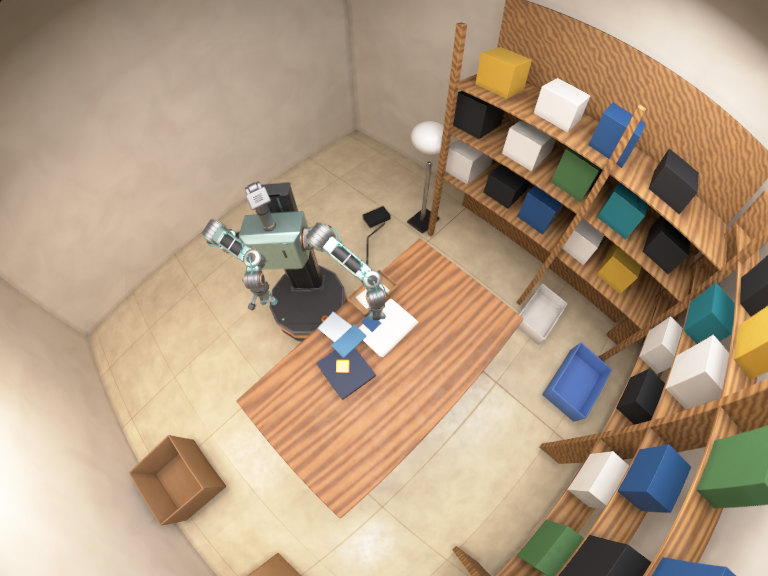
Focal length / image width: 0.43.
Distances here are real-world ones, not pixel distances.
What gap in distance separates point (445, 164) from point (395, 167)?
128.3 centimetres

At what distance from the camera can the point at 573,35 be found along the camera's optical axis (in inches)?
49.68

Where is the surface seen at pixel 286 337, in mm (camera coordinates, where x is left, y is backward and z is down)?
(752, -2446, 382)

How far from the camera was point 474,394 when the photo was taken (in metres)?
2.221

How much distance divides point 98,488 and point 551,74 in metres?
3.865

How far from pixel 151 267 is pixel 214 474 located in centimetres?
206.9

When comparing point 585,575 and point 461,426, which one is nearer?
point 585,575

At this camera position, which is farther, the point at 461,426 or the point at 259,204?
the point at 461,426

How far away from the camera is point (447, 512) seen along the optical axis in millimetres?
1819

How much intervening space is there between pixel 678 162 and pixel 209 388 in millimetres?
3399

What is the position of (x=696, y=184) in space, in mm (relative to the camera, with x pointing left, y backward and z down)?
(-1562, -1057, -517)

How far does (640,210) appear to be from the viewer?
135.7 centimetres

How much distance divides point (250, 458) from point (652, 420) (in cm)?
240.2

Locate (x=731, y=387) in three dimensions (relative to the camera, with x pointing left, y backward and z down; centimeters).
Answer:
(-120.7, -64.3, 34.6)

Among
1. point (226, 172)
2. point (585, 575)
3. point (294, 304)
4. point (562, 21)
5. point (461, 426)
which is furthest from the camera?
point (226, 172)

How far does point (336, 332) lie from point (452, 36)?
2.313 metres

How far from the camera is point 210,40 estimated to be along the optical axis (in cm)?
176.8

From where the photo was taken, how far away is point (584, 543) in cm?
77.5

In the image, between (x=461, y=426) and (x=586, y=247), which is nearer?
(x=586, y=247)

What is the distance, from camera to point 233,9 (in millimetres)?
1695

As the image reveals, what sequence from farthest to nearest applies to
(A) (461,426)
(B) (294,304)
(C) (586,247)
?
(B) (294,304), (A) (461,426), (C) (586,247)

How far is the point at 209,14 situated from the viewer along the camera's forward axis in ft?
5.234

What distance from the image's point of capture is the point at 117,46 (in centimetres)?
125.8
